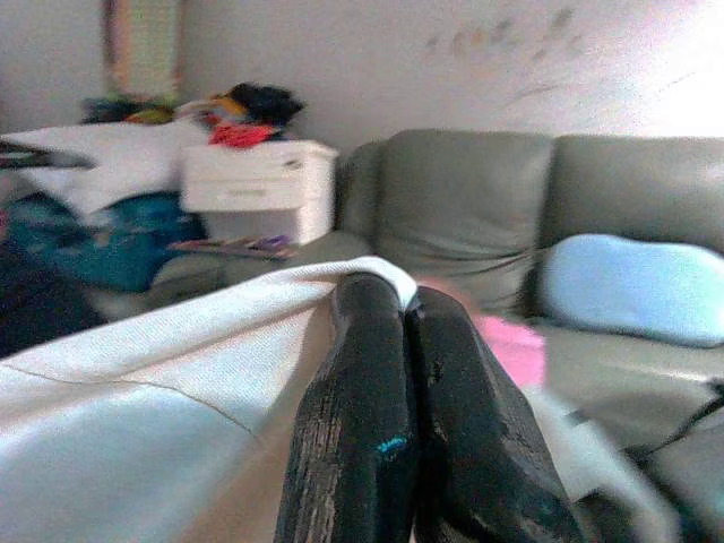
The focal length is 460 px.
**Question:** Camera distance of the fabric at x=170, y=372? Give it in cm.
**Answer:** ~9.9 cm

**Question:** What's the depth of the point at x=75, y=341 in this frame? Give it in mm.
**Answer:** ~100 mm

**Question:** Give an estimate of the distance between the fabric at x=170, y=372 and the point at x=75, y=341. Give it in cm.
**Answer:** ~2.2 cm

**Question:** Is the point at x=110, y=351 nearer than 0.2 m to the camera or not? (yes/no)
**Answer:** Yes

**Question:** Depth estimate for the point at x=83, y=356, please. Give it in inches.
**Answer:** ~3.9 in

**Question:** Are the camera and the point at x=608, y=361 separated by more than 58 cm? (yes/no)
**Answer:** Yes

